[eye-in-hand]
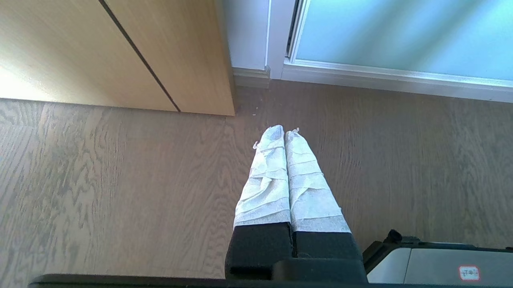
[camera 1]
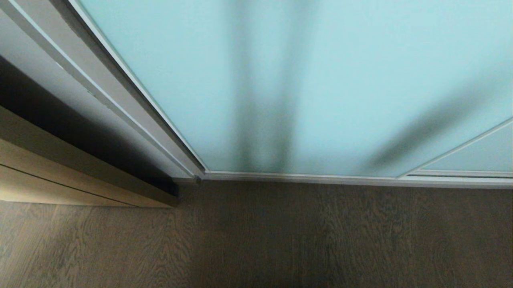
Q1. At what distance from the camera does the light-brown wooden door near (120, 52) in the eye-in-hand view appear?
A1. 476 mm

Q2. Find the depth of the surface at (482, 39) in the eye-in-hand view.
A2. 584 mm

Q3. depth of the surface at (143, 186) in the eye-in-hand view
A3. 703 mm

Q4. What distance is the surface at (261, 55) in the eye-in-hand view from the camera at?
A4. 665 mm

